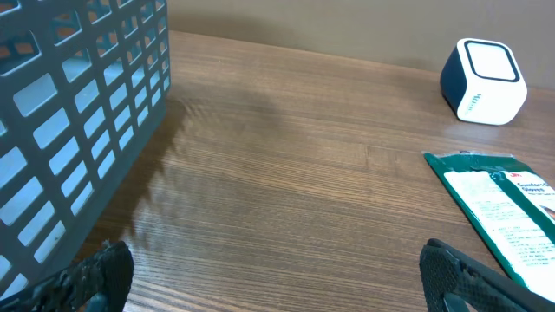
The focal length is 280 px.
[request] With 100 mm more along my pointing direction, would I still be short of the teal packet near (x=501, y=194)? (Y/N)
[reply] Y
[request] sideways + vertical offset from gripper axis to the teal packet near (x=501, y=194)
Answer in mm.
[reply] 255 to the right, 106 down
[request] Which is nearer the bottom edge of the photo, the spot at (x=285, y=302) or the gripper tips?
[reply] the spot at (x=285, y=302)
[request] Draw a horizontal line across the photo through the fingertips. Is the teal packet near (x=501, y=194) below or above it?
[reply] above
